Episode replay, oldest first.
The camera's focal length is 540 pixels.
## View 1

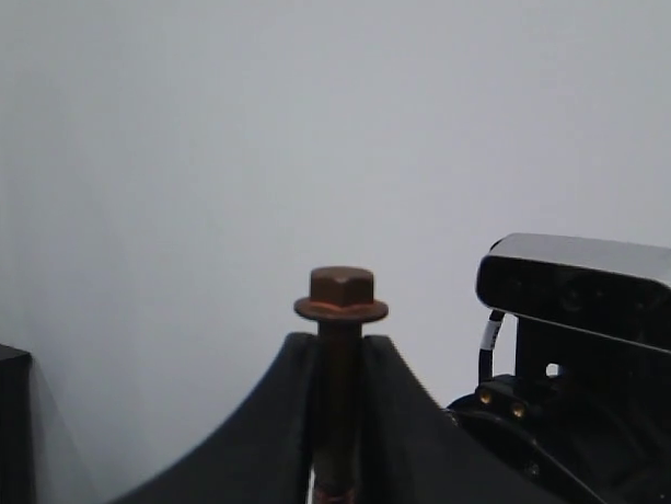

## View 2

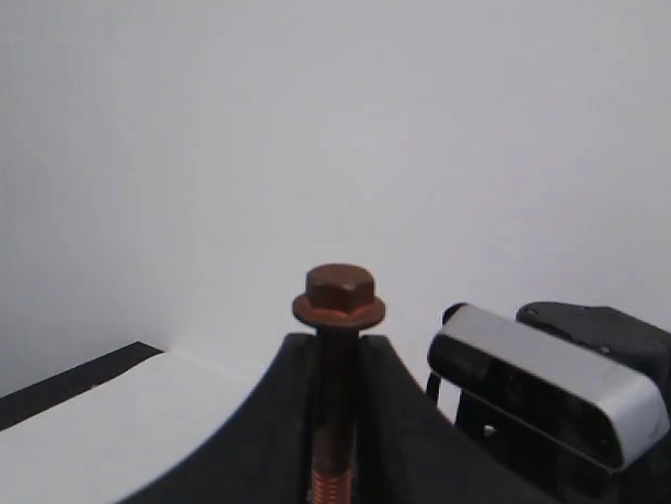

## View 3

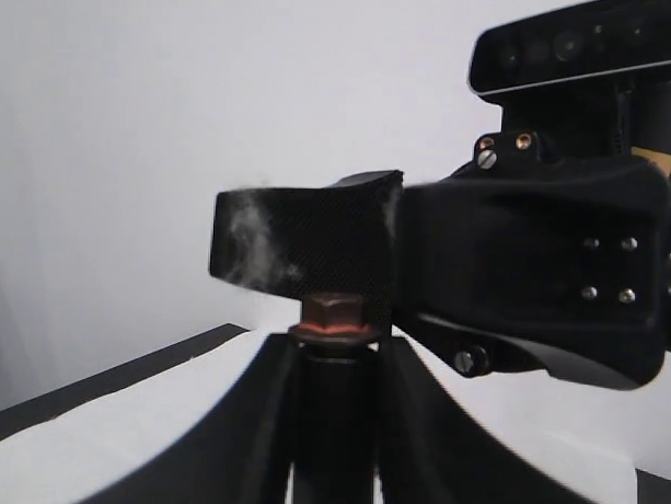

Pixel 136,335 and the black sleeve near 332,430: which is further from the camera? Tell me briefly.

Probably pixel 136,335.

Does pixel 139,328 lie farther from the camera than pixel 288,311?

yes

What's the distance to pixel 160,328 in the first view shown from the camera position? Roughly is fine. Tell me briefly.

Roughly 105 centimetres.

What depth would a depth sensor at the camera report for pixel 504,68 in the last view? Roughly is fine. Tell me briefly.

Roughly 19 centimetres from the viewpoint.

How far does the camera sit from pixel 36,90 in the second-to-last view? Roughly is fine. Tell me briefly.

It's about 91 centimetres away.

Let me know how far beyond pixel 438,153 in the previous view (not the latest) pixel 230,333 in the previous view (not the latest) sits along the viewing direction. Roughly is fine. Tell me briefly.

I'd say 16 centimetres.

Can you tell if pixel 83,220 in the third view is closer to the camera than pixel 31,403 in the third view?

no

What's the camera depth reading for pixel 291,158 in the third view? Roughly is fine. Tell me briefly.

87 centimetres from the camera.

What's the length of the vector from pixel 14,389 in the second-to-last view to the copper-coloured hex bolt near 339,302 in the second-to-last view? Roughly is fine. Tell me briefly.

Somewhere around 114 centimetres.

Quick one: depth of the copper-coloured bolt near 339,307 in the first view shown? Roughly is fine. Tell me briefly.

11 centimetres.

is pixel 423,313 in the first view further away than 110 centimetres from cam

no

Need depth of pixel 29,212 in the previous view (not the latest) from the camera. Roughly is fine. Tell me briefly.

Roughly 96 centimetres from the viewpoint.

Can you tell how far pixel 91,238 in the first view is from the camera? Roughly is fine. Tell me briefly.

It's about 111 centimetres away.

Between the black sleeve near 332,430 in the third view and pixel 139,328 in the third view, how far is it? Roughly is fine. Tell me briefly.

Close to 107 centimetres.

